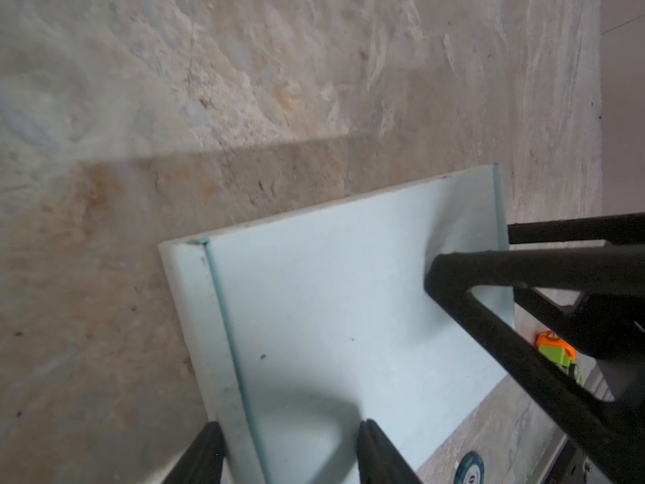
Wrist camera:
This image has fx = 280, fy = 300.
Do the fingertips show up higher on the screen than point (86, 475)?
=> Yes.
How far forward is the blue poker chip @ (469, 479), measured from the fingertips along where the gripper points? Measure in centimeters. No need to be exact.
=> I'd say 6 centimeters.
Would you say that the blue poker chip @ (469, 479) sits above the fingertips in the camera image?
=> No.
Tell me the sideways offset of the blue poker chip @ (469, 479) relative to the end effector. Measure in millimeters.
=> About 138 millimeters right, I think.
